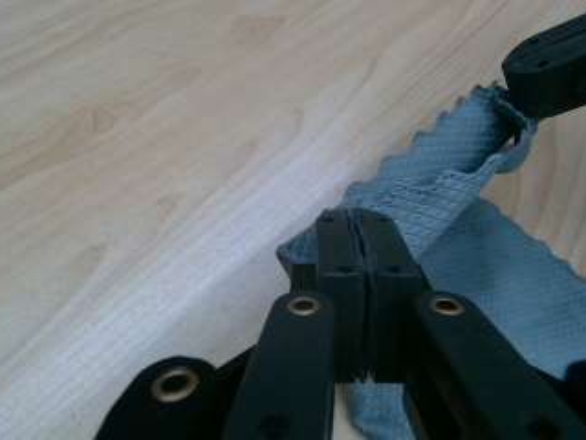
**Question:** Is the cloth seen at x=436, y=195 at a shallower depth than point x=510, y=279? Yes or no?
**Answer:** yes

